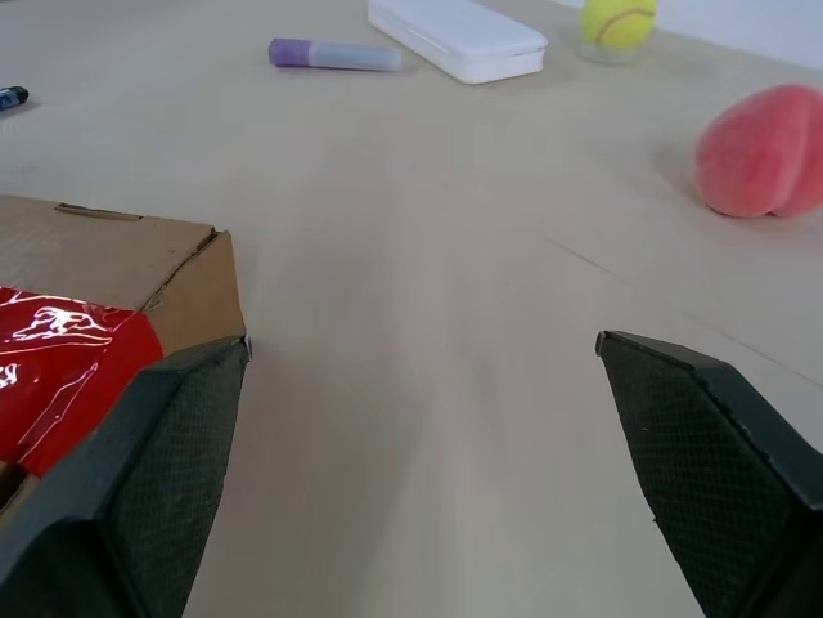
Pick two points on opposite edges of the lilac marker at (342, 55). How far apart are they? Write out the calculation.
Actual size ≈ 10.9 cm
Edge pixels: (269, 52), (401, 58)
Size in the image = √((401 - 269)² + (58 - 52)²) = 132 px
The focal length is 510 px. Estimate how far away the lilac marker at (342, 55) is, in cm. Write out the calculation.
Depth = focal length × actual size / size in the image = 510 × 10.9 / 132 = 42.1 cm
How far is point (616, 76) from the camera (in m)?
0.422
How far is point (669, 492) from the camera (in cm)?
7.8
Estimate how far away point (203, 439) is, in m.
0.078
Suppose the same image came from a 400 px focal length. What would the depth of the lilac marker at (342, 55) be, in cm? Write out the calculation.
Depth = focal length × actual size / size in the image = 400 × 10.9 / 132 = 33.0 cm
